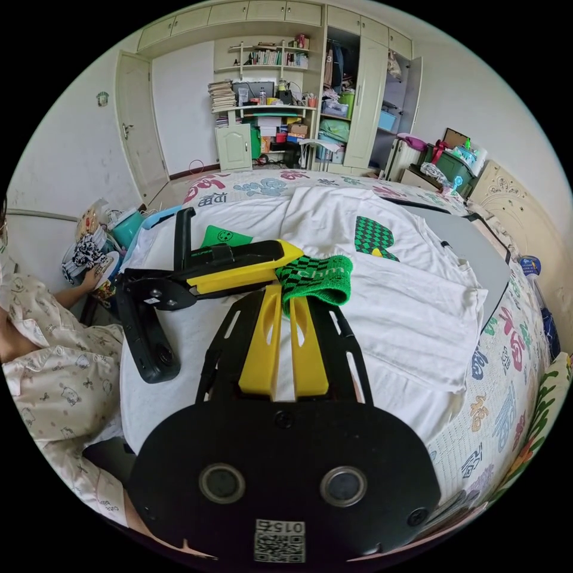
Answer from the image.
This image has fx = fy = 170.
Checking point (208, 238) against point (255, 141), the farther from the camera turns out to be point (255, 141).
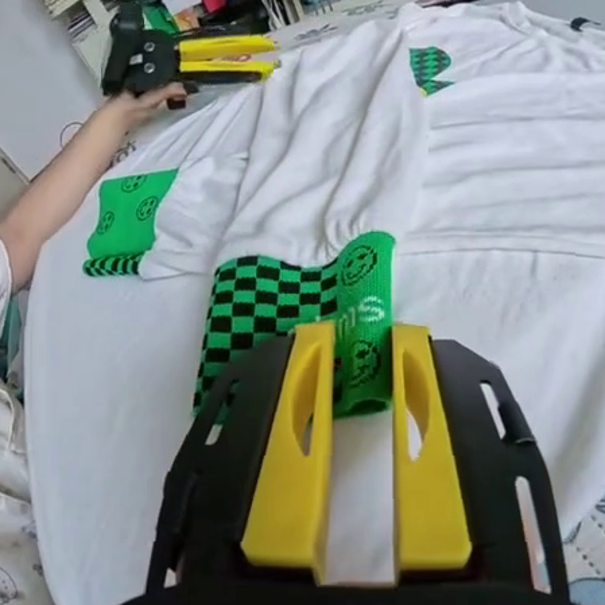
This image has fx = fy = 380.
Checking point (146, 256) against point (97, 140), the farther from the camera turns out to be point (97, 140).
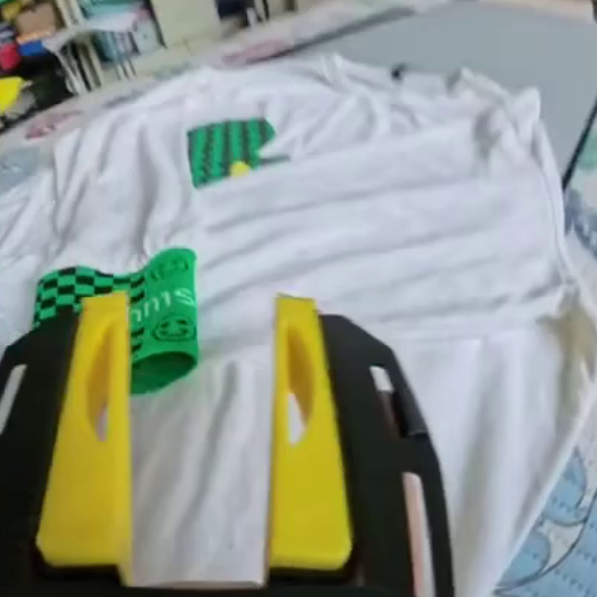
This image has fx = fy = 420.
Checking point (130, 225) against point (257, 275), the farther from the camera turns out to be point (130, 225).
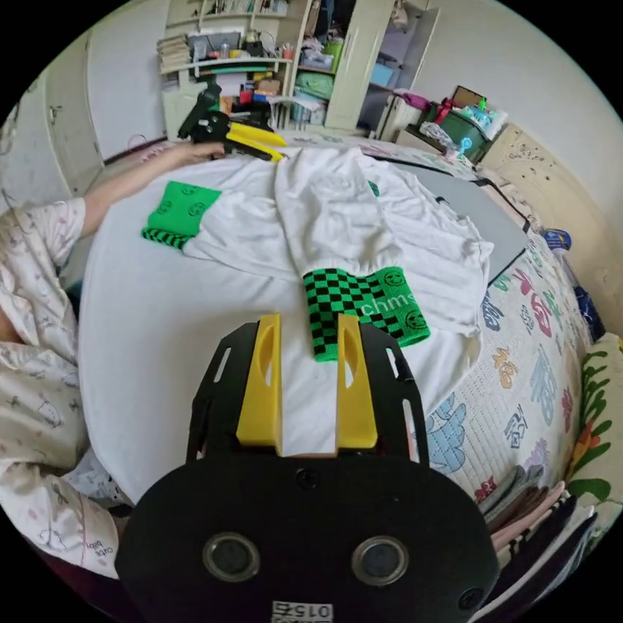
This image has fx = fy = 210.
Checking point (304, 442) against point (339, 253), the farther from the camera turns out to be point (339, 253).
